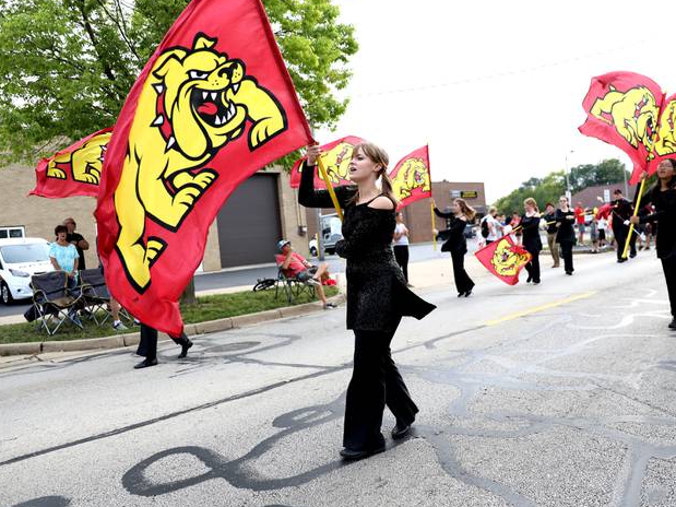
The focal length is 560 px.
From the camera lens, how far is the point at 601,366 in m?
5.25

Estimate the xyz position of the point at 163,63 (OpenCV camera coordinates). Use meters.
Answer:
(-1.22, -1.32, 3.92)

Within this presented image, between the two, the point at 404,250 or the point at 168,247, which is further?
the point at 404,250

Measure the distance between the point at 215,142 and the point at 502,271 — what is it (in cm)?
1010

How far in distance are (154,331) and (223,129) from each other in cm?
403

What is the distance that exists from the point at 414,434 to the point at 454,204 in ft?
28.0

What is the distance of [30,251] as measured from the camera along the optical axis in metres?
17.3

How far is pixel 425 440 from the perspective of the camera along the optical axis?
12.0 feet

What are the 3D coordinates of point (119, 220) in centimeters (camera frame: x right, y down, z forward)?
(-145, -22, 372)

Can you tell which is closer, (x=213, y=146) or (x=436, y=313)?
(x=213, y=146)

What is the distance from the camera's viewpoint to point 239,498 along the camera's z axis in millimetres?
3000

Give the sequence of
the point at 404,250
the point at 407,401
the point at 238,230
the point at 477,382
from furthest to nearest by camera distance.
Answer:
the point at 238,230, the point at 404,250, the point at 477,382, the point at 407,401

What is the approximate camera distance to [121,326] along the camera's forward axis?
9962mm

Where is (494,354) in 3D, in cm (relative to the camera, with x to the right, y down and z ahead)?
(170, 110, 602)

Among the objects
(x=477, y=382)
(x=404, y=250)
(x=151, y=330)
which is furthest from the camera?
(x=404, y=250)

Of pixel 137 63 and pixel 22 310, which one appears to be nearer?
pixel 137 63

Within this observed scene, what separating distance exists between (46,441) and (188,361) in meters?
2.95

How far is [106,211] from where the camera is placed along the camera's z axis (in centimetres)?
371

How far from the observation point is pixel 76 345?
8.88 m

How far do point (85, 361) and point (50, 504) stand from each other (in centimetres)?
511

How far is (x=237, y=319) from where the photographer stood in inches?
408

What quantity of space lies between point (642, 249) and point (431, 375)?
22530 mm

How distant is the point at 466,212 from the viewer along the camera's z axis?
11259 mm
